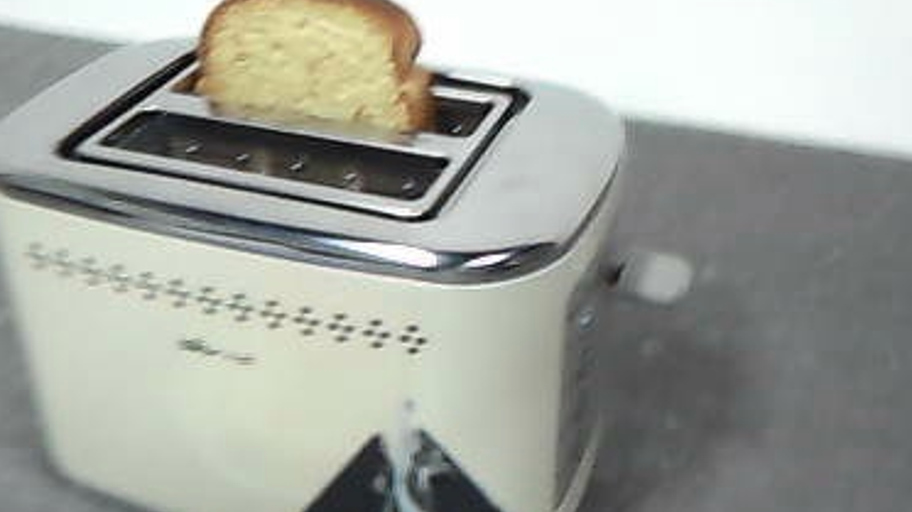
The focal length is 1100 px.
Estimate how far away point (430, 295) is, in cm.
36.7
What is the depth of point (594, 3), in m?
0.807
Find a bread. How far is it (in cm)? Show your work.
Pixel: (292, 50)
Edge pixels: (199, 38), (411, 60)
Apparent size = √((411 − 199)² + (60 − 38)²) = 213 px
Physical size ≈ 9.3 cm
Depth = focal length × physical size ÷ apparent size = 1100 × 9.3 ÷ 213 = 48.0 cm
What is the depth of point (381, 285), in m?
0.370
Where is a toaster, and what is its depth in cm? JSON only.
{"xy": [243, 290], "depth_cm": 39.3}
